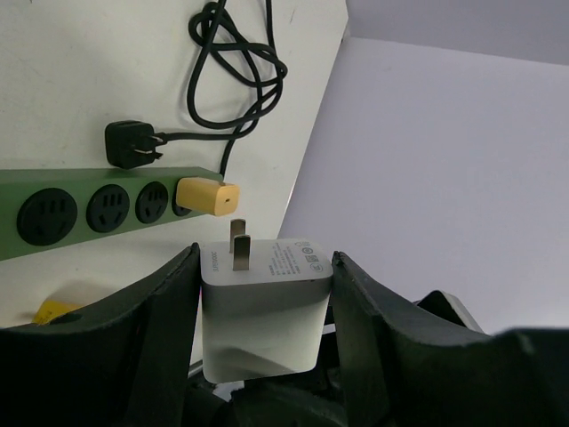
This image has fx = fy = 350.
Q: What is the depth value of the surface at <334, 26>? [inches]
A: The surface at <334, 26> sits about 26 inches away.
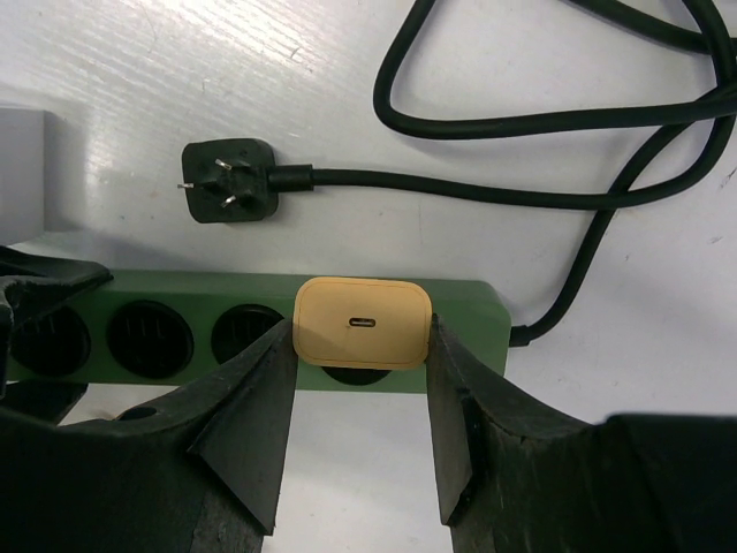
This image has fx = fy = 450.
Q: What is the depth value of the surface at <567, 331>? [inches]
A: The surface at <567, 331> sits about 9 inches away.
